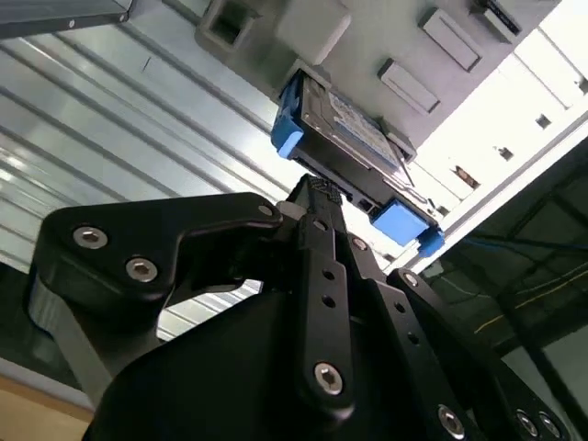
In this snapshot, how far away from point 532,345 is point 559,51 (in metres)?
1.625

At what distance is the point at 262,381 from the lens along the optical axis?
6.6 cm

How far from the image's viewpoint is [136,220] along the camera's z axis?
0.082 m

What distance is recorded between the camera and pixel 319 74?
0.283m

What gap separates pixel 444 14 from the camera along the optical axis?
0.273 m

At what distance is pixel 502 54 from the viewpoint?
29.7 cm

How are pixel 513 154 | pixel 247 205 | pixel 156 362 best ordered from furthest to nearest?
pixel 513 154
pixel 247 205
pixel 156 362

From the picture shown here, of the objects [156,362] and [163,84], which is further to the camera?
[163,84]

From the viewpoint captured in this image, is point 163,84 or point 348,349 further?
point 163,84

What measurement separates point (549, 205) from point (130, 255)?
150.6 cm

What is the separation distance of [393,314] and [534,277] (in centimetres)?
162.6

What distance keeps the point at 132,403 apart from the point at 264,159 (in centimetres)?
32.2

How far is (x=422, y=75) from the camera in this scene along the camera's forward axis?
0.303 m

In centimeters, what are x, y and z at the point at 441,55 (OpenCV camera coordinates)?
(12.2, -13.4, 29.6)

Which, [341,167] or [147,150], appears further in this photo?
[147,150]

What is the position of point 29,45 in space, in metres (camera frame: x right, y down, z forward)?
(-0.229, -0.151, 0.314)

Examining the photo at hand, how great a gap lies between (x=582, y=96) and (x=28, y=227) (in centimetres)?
58.3

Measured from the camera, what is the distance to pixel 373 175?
19.6 cm

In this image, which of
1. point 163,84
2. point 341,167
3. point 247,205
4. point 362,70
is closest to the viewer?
point 247,205

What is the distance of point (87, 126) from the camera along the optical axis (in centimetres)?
35.2

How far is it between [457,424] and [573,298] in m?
1.796

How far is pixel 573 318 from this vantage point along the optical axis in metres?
1.502

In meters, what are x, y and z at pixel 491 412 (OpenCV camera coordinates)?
(0.046, 0.045, 0.083)
